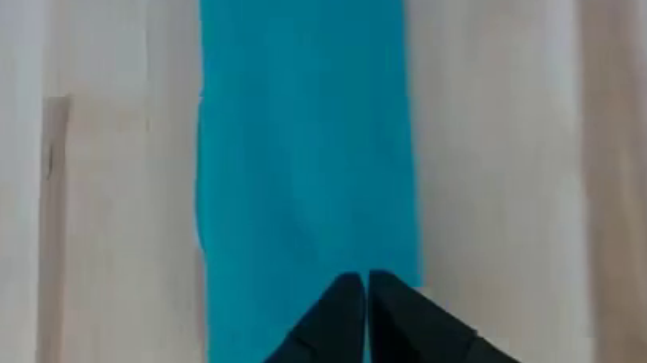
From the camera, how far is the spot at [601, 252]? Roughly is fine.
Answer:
Around 20 cm.
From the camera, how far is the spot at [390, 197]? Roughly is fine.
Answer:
Around 20 cm.
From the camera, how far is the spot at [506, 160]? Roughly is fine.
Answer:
Around 21 cm.
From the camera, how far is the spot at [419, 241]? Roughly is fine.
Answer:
Around 20 cm.
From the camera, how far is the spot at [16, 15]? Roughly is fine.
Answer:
Around 22 cm.
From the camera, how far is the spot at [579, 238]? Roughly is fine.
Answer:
Around 20 cm.
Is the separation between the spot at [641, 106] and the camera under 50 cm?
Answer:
Yes.
